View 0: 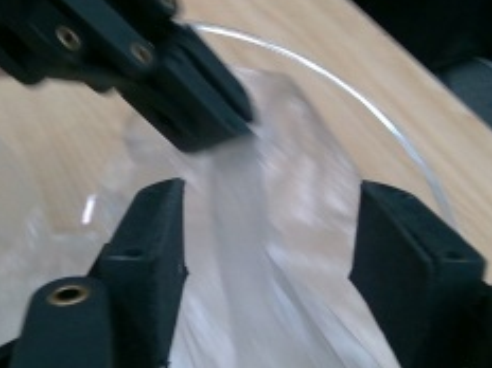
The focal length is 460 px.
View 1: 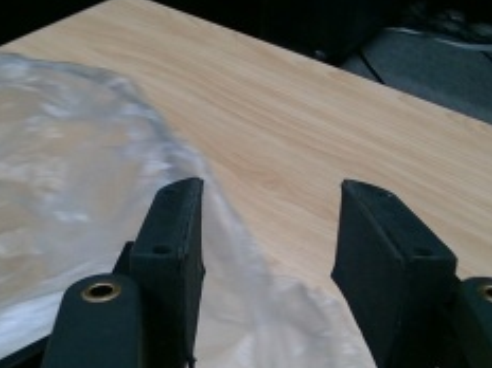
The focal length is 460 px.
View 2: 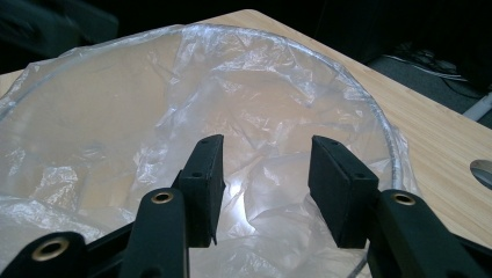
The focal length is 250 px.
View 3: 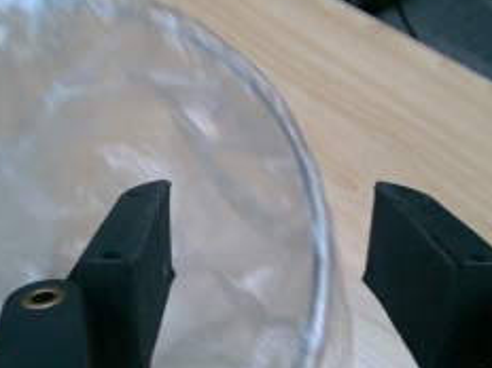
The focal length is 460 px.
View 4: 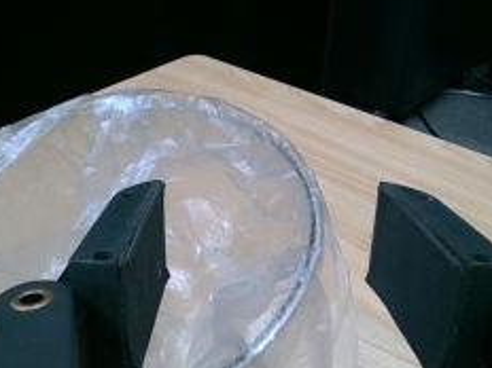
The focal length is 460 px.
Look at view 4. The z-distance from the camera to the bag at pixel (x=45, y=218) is 22 cm.
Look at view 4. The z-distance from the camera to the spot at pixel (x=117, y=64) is 117 cm.
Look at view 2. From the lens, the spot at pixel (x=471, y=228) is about 24 cm away.
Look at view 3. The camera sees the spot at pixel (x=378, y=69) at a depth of 39 cm.
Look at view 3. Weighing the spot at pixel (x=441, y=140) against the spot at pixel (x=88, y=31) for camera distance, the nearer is the spot at pixel (x=88, y=31).
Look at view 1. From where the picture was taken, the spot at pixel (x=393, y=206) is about 9 cm away.
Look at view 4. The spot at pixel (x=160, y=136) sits 22 cm from the camera.
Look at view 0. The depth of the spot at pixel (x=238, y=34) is 46 cm.
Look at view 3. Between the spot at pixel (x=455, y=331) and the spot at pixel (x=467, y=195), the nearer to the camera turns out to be the spot at pixel (x=455, y=331).
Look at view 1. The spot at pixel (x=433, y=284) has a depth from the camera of 7 cm.
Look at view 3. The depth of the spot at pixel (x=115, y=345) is 7 cm.
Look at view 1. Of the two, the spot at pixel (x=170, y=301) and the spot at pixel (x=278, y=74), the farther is the spot at pixel (x=278, y=74).
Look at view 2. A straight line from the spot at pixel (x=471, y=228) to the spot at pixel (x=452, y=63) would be 192 cm long.
